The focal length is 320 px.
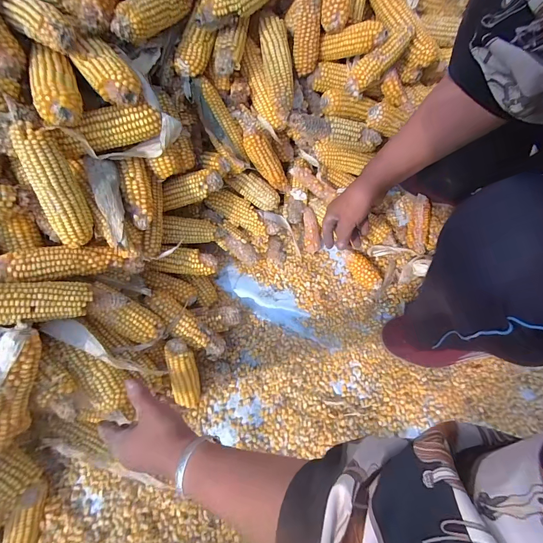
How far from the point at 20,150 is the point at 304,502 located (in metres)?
0.435

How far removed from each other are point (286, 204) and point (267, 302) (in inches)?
7.94

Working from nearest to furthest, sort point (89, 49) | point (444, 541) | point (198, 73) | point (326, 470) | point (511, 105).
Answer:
point (444, 541) → point (326, 470) → point (511, 105) → point (89, 49) → point (198, 73)

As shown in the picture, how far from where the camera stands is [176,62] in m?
0.463

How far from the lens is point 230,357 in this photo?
2.026 feet

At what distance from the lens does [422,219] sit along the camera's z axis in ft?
2.189

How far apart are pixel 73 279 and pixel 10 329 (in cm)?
9.3

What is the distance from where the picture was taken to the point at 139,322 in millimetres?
479

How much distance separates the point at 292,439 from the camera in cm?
58.3

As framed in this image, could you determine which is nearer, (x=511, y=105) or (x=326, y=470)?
(x=326, y=470)

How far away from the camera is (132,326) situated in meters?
0.474

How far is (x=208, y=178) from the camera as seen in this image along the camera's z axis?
52.1 centimetres

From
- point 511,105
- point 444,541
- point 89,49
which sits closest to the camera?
point 444,541

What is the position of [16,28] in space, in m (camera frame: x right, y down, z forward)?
(-0.307, -0.294, 0.364)

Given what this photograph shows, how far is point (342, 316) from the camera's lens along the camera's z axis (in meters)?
0.644

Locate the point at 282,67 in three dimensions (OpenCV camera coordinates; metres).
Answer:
(0.018, -0.339, 0.506)

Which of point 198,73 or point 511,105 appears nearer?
point 511,105

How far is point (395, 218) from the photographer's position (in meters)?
0.715

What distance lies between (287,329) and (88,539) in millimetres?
454

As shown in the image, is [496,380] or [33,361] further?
[496,380]

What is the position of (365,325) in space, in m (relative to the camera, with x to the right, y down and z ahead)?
(0.186, 0.104, 0.641)

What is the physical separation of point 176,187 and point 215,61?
209 millimetres

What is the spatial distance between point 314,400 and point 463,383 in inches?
10.89
